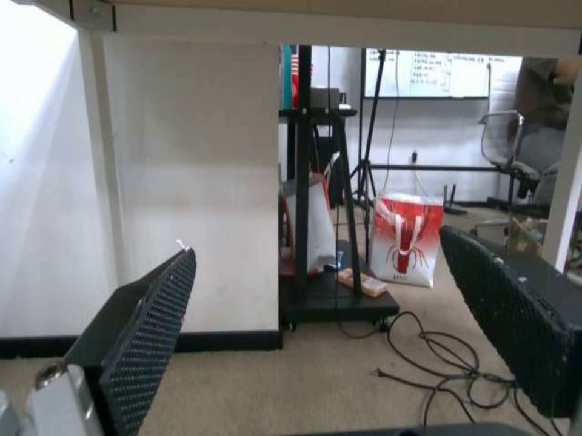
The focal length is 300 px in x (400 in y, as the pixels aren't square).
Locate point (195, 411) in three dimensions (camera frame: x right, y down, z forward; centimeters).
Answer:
(-23.0, 34.1, 69.9)

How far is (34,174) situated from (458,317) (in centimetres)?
142.1

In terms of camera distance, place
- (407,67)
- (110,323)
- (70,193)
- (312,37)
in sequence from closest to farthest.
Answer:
(110,323) < (312,37) < (70,193) < (407,67)

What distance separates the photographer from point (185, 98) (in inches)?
30.30

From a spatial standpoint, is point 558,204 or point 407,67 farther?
point 407,67

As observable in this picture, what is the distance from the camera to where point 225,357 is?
34.27 inches

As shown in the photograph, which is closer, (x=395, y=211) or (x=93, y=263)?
(x=93, y=263)

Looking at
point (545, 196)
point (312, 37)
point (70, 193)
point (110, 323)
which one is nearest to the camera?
point (110, 323)

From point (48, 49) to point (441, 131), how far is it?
307.1 cm

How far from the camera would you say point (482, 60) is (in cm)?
256.5

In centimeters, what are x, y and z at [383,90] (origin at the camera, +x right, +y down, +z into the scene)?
(80.1, -86.2, 256.4)

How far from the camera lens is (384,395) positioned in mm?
761

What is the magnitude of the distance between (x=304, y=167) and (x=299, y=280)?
0.955 feet

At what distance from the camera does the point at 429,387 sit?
2.568 feet

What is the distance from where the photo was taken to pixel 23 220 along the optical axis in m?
0.785

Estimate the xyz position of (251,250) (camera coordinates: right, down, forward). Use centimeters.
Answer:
(-11.6, 6.2, 85.8)

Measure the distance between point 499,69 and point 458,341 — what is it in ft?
8.125

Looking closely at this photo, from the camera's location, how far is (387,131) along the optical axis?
288.5 centimetres

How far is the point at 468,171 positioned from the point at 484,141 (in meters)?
1.026

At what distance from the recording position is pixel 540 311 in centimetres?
7.1

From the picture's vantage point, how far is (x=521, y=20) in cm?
64.9

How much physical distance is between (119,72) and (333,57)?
217.2cm

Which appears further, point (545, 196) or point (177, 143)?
point (545, 196)
